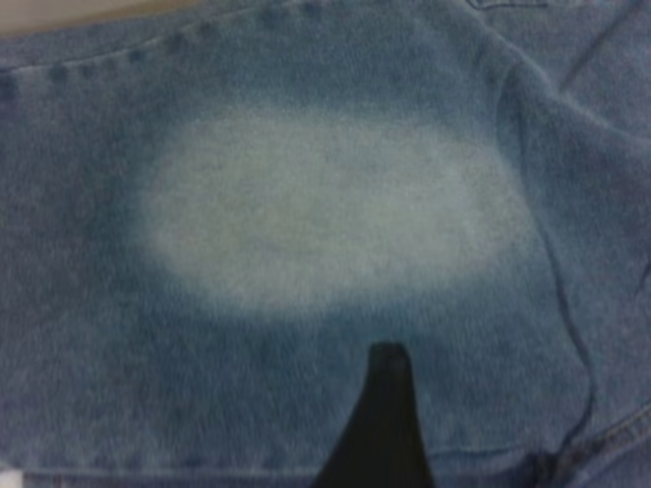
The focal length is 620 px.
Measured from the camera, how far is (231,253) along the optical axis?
10.12 inches

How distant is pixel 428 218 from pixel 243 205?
7.9 centimetres

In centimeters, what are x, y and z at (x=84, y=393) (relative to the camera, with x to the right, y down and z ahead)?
(-9.3, 5.4, 23.5)

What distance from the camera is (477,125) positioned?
0.934ft

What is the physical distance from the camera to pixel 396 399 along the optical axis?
0.102 meters

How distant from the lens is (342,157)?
0.275m

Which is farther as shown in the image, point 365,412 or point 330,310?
point 330,310

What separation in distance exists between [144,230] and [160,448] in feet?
0.288

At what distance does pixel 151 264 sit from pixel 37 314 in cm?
4.7

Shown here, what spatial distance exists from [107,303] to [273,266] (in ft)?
0.220

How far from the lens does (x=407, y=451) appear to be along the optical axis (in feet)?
0.291

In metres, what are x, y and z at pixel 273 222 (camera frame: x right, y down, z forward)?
(-0.025, -0.012, 0.262)

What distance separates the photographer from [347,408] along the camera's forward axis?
0.236 metres

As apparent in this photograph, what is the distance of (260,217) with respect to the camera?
0.263 m

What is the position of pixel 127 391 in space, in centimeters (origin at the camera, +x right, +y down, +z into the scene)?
(-7.7, 5.3, 23.6)

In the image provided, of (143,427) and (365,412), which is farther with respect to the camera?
(143,427)

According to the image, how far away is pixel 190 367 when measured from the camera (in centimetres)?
24.0

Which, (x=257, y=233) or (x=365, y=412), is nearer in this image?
(x=365, y=412)

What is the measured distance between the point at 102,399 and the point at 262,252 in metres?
0.082

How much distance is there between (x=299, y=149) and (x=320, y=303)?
71 mm

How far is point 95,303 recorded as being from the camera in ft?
0.820
